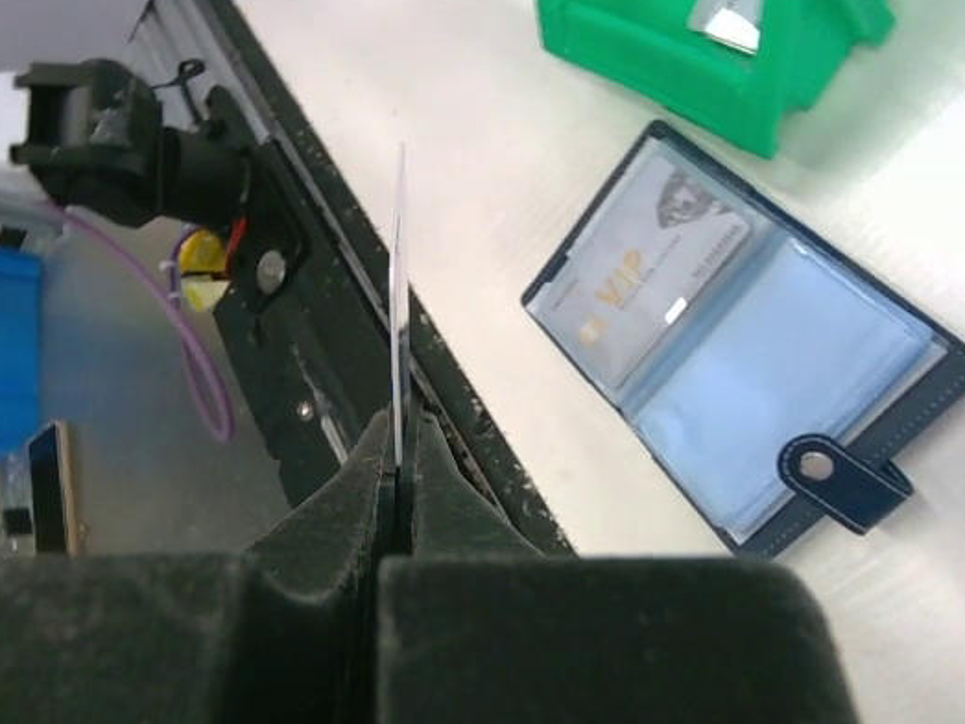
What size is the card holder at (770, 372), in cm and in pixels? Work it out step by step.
Physical size: about 16.7 cm
Opposite edges: (567, 239), (911, 491)
Size in pixels = sqrt((911 - 567)^2 + (491 - 239)^2) = 426 px
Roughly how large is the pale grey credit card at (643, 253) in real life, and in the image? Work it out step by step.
Physical size: about 8.9 cm
Opposite edges: (563, 346), (703, 184)
Size in pixels = sqrt((703 - 563)^2 + (346 - 184)^2) = 214 px
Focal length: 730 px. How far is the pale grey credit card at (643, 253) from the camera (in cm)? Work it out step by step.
Distance = focal length * physical size / size in pixels = 730 * 8.9 / 214 = 30.4 cm
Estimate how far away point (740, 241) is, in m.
0.273
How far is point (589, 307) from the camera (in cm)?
31.5
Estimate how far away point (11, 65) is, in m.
0.681
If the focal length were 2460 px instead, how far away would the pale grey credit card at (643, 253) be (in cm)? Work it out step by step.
Distance = focal length * physical size / size in pixels = 2460 * 8.9 / 214 = 102.3 cm
